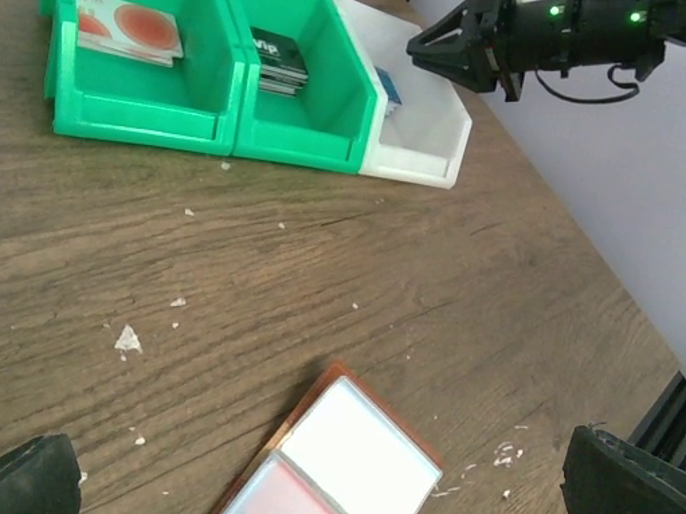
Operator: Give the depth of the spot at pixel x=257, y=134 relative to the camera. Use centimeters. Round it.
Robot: 40 cm
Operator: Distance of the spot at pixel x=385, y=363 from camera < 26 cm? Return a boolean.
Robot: false
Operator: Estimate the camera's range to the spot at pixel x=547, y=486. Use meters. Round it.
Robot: 0.42 m
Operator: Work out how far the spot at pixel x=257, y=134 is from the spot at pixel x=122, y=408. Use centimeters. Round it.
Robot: 22 cm
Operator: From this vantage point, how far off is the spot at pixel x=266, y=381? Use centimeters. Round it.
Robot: 34 cm
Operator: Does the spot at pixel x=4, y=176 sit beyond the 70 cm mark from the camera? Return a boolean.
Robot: false
